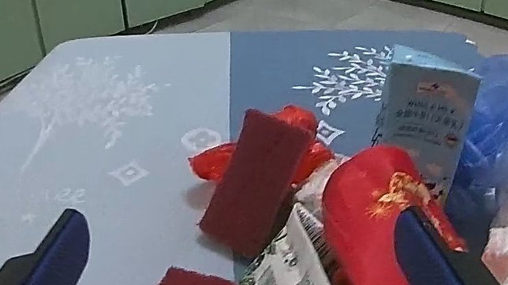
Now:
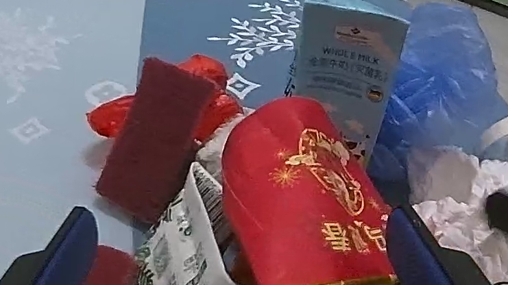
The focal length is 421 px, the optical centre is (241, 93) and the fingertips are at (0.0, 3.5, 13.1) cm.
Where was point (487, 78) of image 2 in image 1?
out of view
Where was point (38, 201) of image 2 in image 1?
[143, 237]
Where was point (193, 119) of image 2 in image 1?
[291, 165]
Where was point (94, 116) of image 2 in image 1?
[196, 161]
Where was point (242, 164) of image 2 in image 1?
[342, 204]
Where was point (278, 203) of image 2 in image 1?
[374, 235]
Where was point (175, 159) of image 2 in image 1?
[274, 201]
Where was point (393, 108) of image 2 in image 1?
[467, 152]
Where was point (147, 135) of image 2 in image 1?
[249, 179]
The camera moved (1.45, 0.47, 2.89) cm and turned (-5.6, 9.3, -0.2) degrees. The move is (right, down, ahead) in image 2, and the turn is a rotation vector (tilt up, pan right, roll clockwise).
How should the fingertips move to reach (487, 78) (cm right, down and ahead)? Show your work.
In image 1: out of view, so can't triangulate
Depth by eye ≈ 19.0 cm
Right of the camera ≈ 12.7 cm
Down from the camera ≈ -0.8 cm
Offset = (right, down, depth) − fingertips = (12.7, -0.8, 19.0) − (0.0, 3.5, 13.1) = (12.7, -4.3, 5.9) cm
Would the fingertips close on that exact spot? no
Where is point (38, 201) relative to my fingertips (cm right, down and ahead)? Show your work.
In image 1: (143, 237)
Lens distortion: too large to triangulate
Depth by eye ≈ 22.4 cm
Right of the camera ≈ -12.1 cm
Down from the camera ≈ 6.4 cm
Offset = (right, down, depth) − fingertips = (-12.1, 6.4, 22.4) − (0.0, 3.5, 13.1) = (-12.1, 2.9, 9.3) cm
Would the fingertips close on that exact spot? no
